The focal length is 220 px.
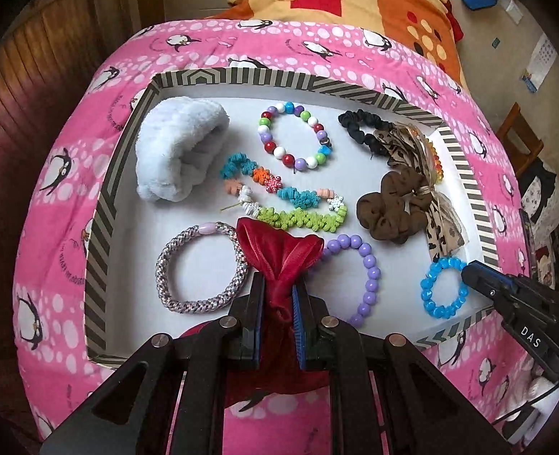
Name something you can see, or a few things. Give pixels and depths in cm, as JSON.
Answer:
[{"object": "red velvet scrunchie", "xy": [279, 259], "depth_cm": 11.2}]

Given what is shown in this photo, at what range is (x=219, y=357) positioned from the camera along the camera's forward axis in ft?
0.20

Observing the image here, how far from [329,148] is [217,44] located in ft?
0.68

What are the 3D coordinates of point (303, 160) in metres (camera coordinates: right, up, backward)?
(0.018, 0.051, -0.162)

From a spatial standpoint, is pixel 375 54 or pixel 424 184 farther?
pixel 375 54

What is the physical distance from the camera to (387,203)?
5.72 inches

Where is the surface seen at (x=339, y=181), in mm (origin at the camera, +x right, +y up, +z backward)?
(48, 37, -170)

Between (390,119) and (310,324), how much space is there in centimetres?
23.6

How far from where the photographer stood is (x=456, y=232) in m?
0.14

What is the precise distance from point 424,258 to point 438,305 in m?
0.04

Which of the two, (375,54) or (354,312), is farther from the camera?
(375,54)

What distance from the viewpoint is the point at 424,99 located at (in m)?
0.24

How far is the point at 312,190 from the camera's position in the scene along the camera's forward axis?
16.2 centimetres

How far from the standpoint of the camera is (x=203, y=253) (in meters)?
0.13

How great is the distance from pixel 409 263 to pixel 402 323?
0.161 ft

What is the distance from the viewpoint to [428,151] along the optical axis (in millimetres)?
143

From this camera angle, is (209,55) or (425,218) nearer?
(425,218)

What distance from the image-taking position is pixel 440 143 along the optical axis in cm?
20.9
